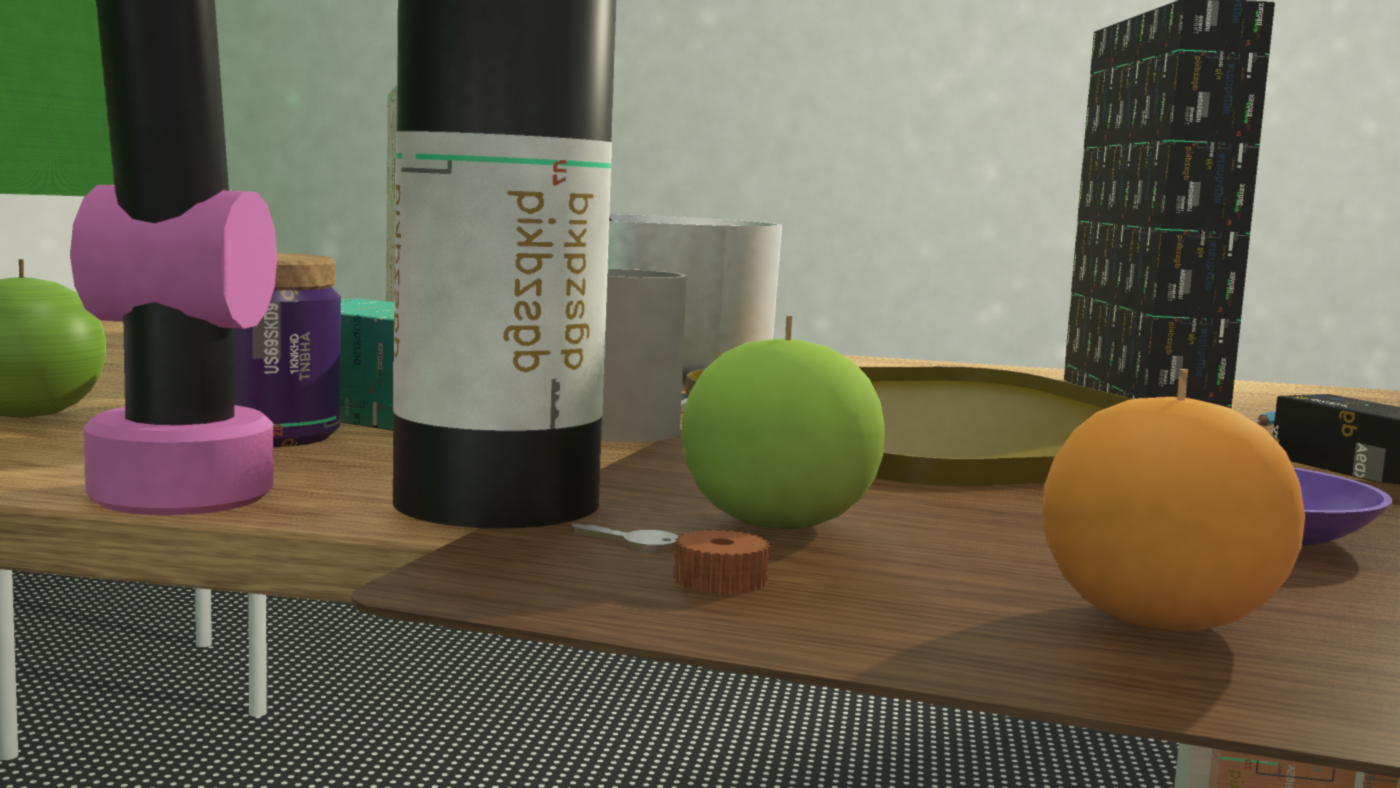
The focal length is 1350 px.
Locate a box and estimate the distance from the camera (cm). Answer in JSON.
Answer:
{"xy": [1168, 199], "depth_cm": 87.7}

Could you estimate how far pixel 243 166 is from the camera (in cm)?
458.5

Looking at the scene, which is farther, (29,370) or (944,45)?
(944,45)

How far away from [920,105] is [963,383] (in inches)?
127.95

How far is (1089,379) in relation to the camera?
3.353 feet

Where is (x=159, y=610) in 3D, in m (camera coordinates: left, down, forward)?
(1.117, 0.447, 2.798)

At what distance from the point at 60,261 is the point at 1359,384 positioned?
135.25 inches

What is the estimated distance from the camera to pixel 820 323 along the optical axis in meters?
4.25

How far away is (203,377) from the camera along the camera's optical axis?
1.835 ft

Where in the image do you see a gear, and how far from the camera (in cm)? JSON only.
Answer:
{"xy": [721, 561], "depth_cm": 46.7}

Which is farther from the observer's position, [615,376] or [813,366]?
[615,376]

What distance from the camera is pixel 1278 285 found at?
12.982ft

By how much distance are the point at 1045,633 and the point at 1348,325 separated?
3.92 meters

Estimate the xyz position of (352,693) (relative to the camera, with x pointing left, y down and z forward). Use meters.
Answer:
(0.617, 0.532, 2.403)

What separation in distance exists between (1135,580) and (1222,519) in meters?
0.03

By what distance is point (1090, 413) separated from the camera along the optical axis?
88.5 centimetres

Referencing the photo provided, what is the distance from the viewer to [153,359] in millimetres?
552

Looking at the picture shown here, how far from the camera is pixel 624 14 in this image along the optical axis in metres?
4.24
